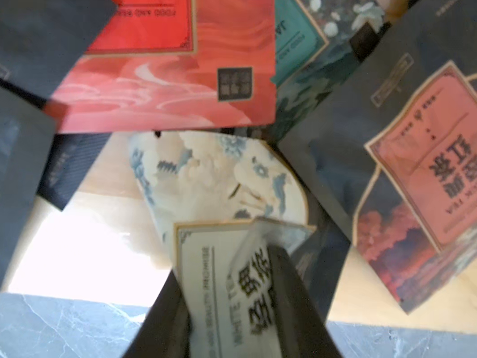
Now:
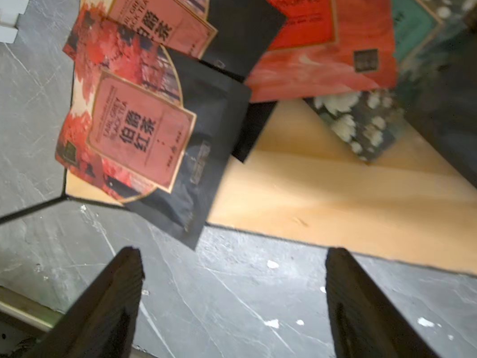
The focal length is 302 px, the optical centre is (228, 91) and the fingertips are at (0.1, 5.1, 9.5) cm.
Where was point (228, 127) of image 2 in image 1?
[22, 172]
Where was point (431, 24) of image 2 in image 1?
[315, 43]
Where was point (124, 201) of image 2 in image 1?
out of view
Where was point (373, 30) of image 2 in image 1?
[248, 40]
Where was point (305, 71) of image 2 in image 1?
[144, 92]
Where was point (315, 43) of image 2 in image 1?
[162, 51]
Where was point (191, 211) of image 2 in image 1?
out of view
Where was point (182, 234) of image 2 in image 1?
out of view
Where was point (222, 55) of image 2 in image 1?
[5, 56]
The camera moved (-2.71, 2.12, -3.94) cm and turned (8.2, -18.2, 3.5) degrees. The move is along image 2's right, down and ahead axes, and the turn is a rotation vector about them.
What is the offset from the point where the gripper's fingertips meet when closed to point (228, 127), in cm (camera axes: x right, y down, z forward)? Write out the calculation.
Match in image 1: (22, 172)
Lens distortion: small
Without the rotation = (22, 172) rotated by (-8.2, 18.2, -3.5) degrees = (140, 214)
Disparity in x = 140 - 228 = -88 px
Pixels from centre = 140 - 228 = -88 px
Depth = (focal length * move right - pixels from centre * move ahead) / disparity = (302 * (-2.71) - (-88) * (-3.94)) / (-88) = (-818.42 - 346.72) / (-88) = -1165.14 / (-88) = 13.2 cm
Right of the camera = (x - centre x) * depth / focal length = (228 - 228) * 13.2 / 302 = 0.0 cm
Down from the camera = (y - centre y) * depth / focal length = (127 - 91) * 13.2 / 302 = 1.6 cm
From the fingertips = (right, down, depth) - fingertips = (0.0, 1.6, 13.2) - (0.1, 5.1, 9.5) = (-0.1, -3.5, 3.7) cm
Between the fingers? no
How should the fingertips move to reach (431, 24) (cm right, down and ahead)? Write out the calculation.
Match in image 1: (315, 43)
Lens distortion: small
Without the rotation = (315, 43) rotated by (-8.2, 18.2, -3.5) degrees = (429, 74)
Disparity in y = 74 - 24 = 50 px
Pixels from centre = 74 - 91 = -17 px
Depth = (focal length * move down - pixels from centre * move ahead) / disparity = (302 * 2.12 - (-17) * (-3.94)) / 50 = (640.24 - 66.98) / 50 = 573.26 / 50 = 11.5 cm
Right of the camera ≈ 7.7 cm
Down from the camera ≈ -2.4 cm
From the fingertips = (right, down, depth) - fingertips = (7.7, -2.4, 11.5) - (0.1, 5.1, 9.5) = (7.6, -7.5, 2.0) cm
Between the fingers? no
